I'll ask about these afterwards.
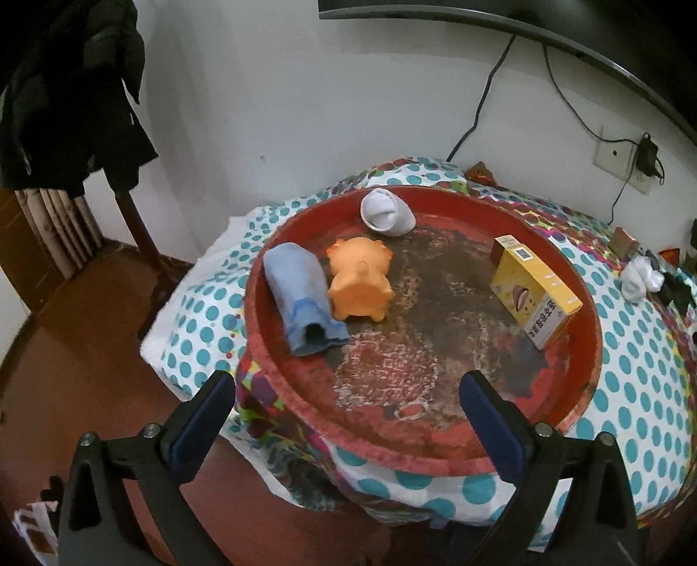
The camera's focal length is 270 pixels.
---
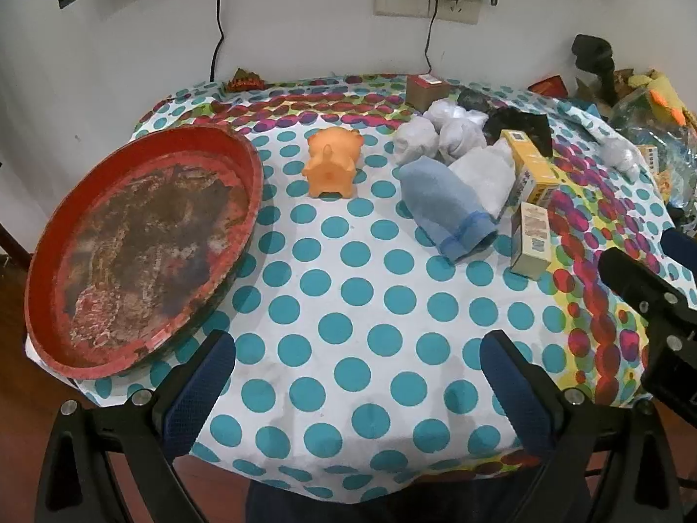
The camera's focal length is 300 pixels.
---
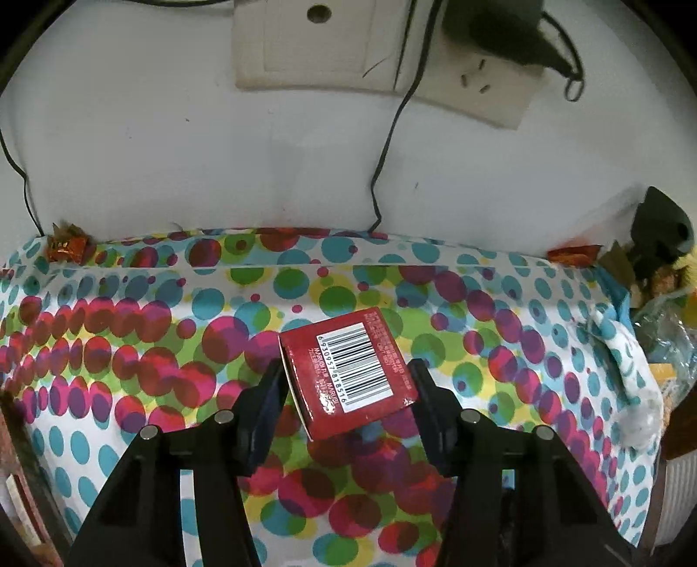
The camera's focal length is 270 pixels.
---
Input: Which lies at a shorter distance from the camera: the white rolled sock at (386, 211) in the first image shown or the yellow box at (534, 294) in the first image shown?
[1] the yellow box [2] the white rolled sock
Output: [1] the yellow box
